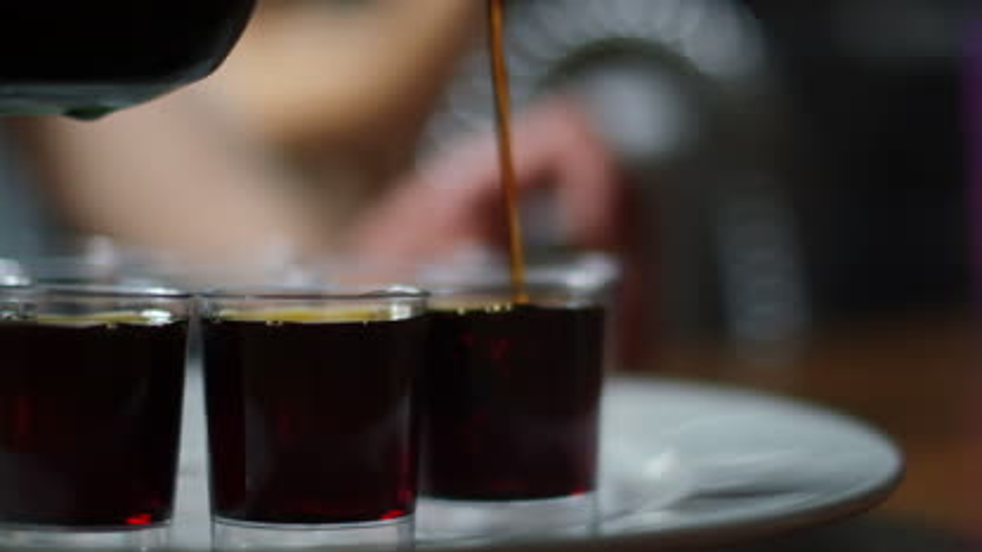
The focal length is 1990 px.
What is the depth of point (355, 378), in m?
0.398
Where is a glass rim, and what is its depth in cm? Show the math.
Position in the image: (317, 293)
Edges: (197, 293), (428, 293)
Apparent span = 428 − 197 = 231 px
Actual span ≈ 4.6 cm
Distance from the camera = focal length × actual span / apparent span = 1990 × 4.6 / 231 = 39.6 cm
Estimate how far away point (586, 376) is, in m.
0.462
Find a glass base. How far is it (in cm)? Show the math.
Position in the image: (308, 536)
Edges: (211, 539), (411, 536)
Apparent span = √((411 − 211)² + (539 − 536)²) = 200 px
Actual span ≈ 3.9 cm
Distance from the camera = focal length × actual span / apparent span = 1990 × 3.9 / 200 = 38.8 cm
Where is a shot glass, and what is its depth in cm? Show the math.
Position in the image: (513, 402)
Edges: (489, 536), (534, 267)
Apparent span = √((534 − 489)² + (536 − 267)²) = 273 px
Actual span ≈ 6.2 cm
Distance from the camera = focal length × actual span / apparent span = 1990 × 6.2 / 273 = 45.2 cm
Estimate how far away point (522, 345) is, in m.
0.449
